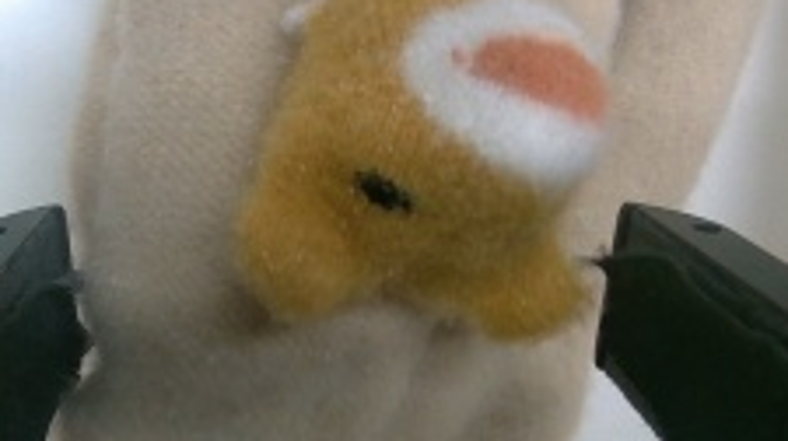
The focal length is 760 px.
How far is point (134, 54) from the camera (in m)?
0.083
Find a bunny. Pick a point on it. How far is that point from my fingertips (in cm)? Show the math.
Where the fingertips would meet: at (359, 316), depth ~ 11.2 cm
Bunny: at (436, 120), depth ~ 7.2 cm
Ahead = object depth - fingertip depth = 7.2 - 11.2 = -4.0 cm
Right of the fingertips ~ 0.3 cm
Down from the fingertips ~ -2.1 cm
Total distance = sqrt(ahead**2 + right**2 + down**2) = sqrt((-4.0)**2 + 0.3**2 + (-2.1)**2) = 4.5 cm
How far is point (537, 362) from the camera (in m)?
0.101
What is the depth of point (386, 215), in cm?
7.7
